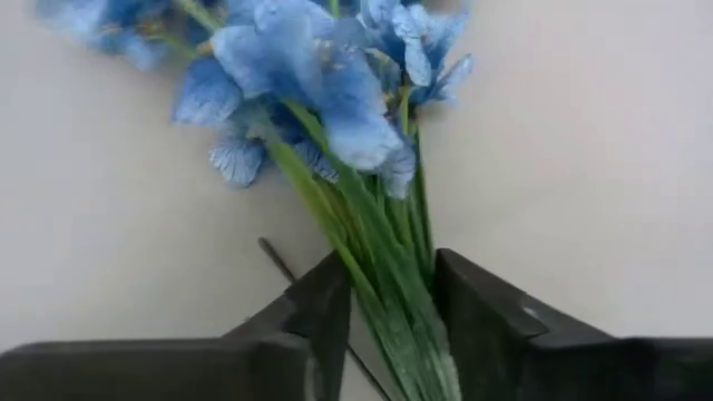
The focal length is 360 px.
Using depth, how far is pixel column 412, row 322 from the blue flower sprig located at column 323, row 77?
Around 7.2 cm.
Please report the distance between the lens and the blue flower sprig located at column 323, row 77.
Around 9.3 cm.
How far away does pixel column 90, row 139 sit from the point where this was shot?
Around 10.9 cm.
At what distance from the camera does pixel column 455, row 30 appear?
Around 11.1 cm.
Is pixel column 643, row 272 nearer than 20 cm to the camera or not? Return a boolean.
True
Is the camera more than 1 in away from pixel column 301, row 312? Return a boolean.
True
